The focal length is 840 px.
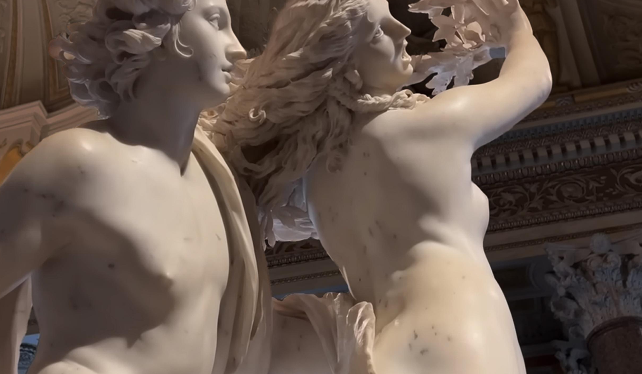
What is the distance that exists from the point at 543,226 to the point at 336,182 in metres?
5.17

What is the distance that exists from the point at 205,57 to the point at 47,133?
24.6 feet

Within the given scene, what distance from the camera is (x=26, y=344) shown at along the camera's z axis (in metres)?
6.12

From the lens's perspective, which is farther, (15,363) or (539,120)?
(539,120)

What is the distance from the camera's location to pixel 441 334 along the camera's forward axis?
4.61ft

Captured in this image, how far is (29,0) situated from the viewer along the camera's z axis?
8.80 m

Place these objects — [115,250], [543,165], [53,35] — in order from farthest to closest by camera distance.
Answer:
[53,35] > [543,165] > [115,250]

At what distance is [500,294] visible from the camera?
5.12ft

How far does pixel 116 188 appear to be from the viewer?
1336 millimetres

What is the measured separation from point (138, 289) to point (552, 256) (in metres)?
5.37

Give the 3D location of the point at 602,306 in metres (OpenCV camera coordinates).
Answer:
(1.85, 0.79, 5.71)

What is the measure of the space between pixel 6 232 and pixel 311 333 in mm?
695

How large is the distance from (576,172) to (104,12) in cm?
590

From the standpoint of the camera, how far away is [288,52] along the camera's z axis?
5.75ft

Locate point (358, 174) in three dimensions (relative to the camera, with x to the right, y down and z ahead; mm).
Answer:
(73, -24, 1667)

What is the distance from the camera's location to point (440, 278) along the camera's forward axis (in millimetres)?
1514

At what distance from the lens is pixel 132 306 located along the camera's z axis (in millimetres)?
1285

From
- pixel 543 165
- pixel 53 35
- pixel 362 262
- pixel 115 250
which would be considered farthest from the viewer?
pixel 53 35

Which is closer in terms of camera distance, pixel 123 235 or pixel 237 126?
pixel 123 235

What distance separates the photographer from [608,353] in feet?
17.9

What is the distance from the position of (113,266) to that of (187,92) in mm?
362

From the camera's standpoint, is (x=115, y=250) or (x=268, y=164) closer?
(x=115, y=250)

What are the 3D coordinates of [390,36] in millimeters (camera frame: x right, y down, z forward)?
(145, -319, 1790)
